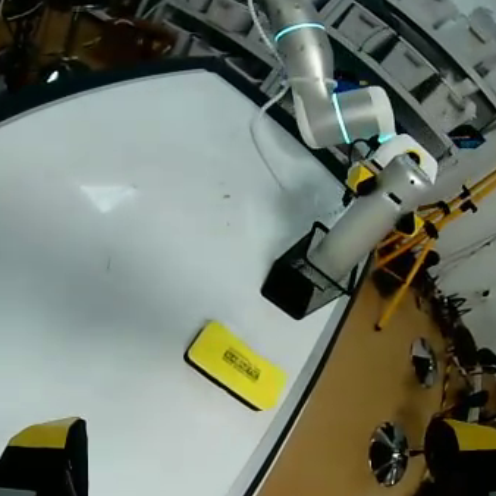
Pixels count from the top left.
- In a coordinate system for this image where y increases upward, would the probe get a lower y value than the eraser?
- no
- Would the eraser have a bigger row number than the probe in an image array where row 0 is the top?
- yes
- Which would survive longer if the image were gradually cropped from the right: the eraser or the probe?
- the eraser
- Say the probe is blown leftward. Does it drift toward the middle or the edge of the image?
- the middle
